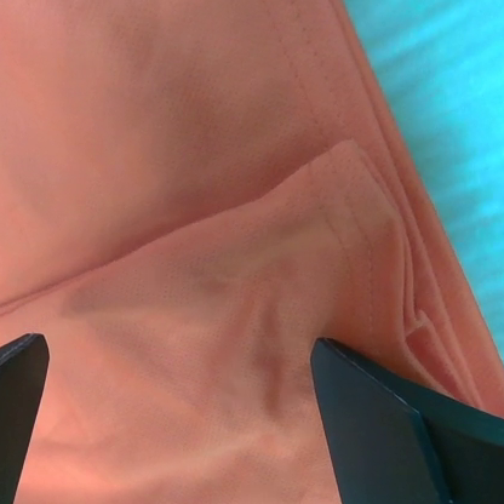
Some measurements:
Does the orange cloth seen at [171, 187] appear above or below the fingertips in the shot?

above

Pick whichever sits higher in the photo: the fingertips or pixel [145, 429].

the fingertips

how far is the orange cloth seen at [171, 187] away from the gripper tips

~2.0 inches

